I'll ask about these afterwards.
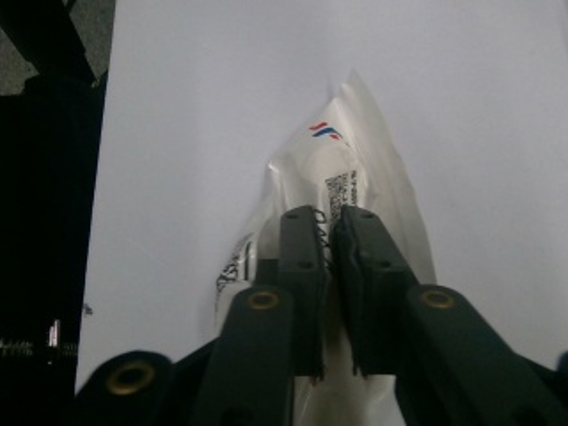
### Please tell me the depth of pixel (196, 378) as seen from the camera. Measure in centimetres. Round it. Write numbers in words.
Six centimetres.

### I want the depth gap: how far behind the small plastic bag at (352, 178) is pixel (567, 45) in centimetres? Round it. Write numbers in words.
Three centimetres.

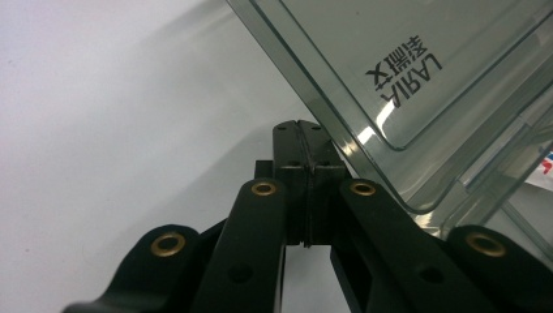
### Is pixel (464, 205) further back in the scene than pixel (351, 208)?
Yes.

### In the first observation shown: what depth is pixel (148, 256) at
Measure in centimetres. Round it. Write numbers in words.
Eleven centimetres.

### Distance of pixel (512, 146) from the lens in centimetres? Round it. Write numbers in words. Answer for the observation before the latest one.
Twelve centimetres.

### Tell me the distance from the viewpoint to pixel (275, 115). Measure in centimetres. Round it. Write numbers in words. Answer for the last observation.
Twelve centimetres.

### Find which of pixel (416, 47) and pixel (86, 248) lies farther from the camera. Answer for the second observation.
Pixel (416, 47).

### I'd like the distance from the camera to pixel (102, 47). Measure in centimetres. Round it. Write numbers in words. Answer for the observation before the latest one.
Eighty-nine centimetres.

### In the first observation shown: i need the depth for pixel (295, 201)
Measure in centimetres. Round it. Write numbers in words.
Nine centimetres.

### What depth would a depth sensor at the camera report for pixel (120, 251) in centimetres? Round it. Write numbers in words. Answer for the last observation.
Ten centimetres.

